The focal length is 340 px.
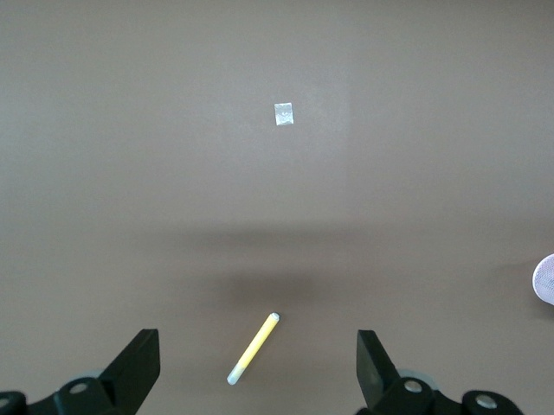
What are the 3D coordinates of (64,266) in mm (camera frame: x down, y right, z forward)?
(85, -330, 510)

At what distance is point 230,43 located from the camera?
0.462 m

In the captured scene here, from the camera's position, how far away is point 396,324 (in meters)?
0.517

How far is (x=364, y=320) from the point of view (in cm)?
51.6

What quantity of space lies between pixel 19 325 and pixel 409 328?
24.07 inches

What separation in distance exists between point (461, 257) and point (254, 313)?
326 millimetres

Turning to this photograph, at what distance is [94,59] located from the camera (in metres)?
0.466

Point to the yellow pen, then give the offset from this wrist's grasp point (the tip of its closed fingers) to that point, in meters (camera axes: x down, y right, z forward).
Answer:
(254, 347), offset (0.147, -0.028, 0.347)

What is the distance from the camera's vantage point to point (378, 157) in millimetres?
481

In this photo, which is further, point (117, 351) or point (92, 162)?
point (117, 351)

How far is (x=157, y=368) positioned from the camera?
0.147 m

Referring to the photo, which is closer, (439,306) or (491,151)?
(491,151)

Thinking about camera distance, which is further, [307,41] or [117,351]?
[117,351]

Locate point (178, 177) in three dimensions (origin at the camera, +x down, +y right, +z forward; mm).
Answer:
(-49, -147, 489)

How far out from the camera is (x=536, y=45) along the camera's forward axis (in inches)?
18.02

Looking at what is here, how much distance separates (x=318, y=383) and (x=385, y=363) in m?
0.469

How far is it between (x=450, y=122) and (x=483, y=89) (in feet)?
0.205

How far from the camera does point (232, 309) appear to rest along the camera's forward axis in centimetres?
51.6
